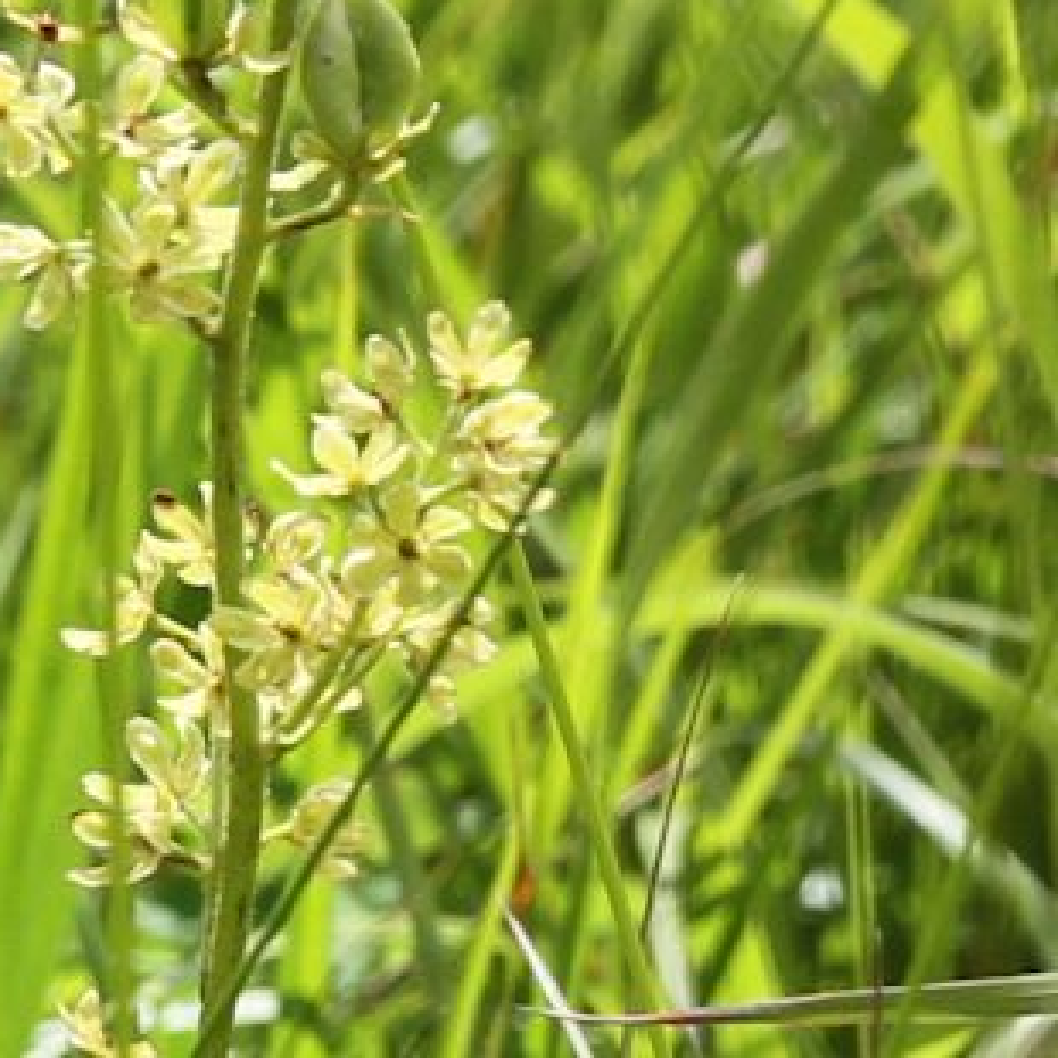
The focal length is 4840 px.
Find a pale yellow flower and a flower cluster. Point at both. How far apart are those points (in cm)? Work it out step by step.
Pale yellow flower: pixel (1, 117), depth ≈ 50.4 cm
Flower cluster: pixel (325, 578), depth ≈ 49.8 cm
Gap in the image plane ≈ 5.8 cm
Depth gap = 50.4 - 49.8 = 0.6 cm
Distance = sqrt(gap in the image plane^2 + depth gap^2) = sqrt(5.8^2 + 0.6^2) = 5.8 cm
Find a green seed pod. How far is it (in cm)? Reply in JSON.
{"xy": [356, 69], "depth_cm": 48.3}
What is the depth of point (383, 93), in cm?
48.5
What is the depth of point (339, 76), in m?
0.48
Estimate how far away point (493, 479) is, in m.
0.50
